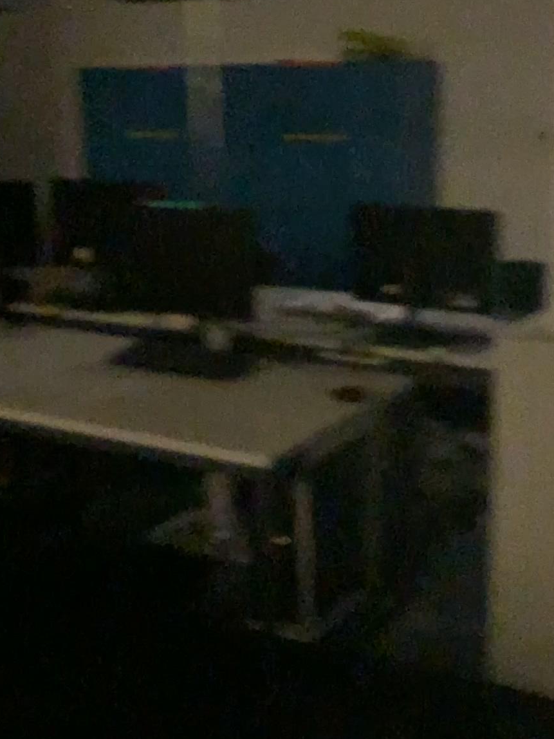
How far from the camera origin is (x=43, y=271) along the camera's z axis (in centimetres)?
448

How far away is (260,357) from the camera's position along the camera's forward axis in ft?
11.1

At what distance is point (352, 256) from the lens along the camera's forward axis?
3.60 meters

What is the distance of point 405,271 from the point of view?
3494 millimetres

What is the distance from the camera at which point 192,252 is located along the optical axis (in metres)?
3.23

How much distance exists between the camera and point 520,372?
255 cm

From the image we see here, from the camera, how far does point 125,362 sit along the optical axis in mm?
3293

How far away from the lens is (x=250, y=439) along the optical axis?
8.62ft

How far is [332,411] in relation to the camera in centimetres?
284
